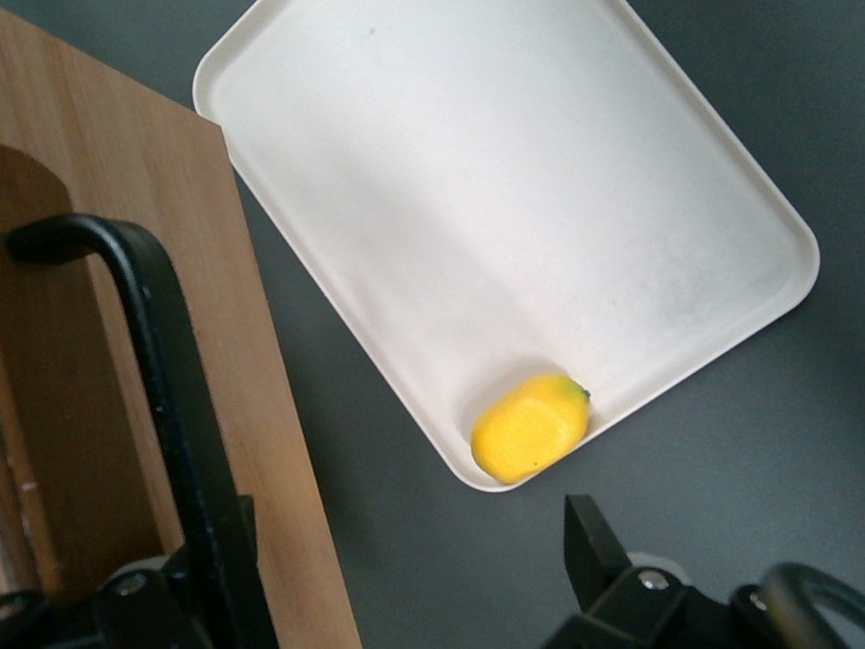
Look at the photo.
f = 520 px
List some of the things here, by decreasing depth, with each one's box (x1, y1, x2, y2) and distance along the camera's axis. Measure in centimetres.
1. white tray: [193, 0, 819, 491], 34.8 cm
2. yellow lemon: [472, 375, 589, 484], 30.9 cm
3. wooden box: [0, 11, 360, 649], 11.9 cm

